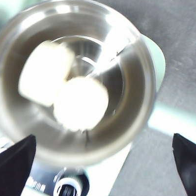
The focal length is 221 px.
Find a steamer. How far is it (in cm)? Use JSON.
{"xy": [72, 80], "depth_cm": 21.2}
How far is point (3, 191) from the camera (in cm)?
9.0
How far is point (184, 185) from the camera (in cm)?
10.8
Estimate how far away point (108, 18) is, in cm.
18.3
